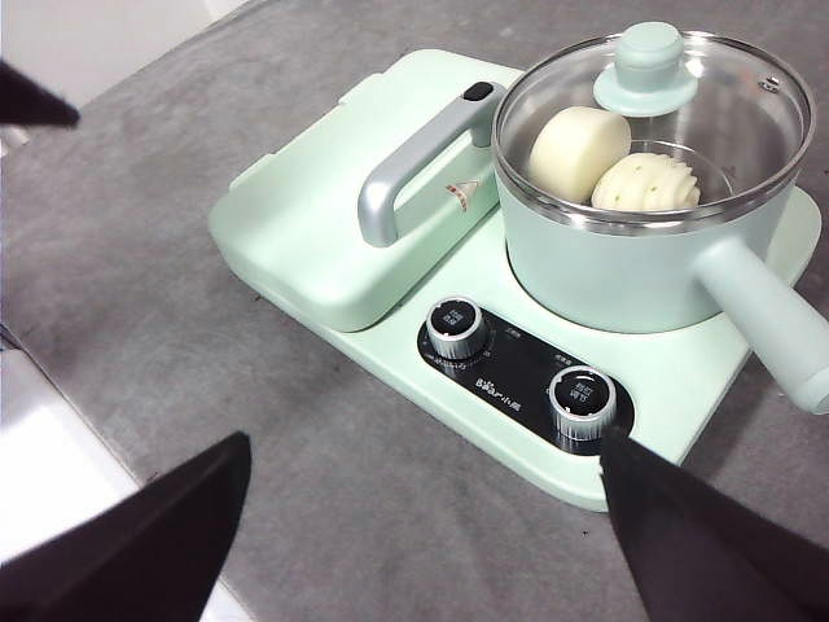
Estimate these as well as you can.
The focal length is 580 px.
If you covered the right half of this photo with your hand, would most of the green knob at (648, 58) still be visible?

no

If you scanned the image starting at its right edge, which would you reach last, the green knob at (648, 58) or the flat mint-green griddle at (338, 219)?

the flat mint-green griddle

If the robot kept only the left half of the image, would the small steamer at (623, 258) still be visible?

no

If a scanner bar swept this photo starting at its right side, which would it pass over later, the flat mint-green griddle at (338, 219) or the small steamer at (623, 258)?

the flat mint-green griddle

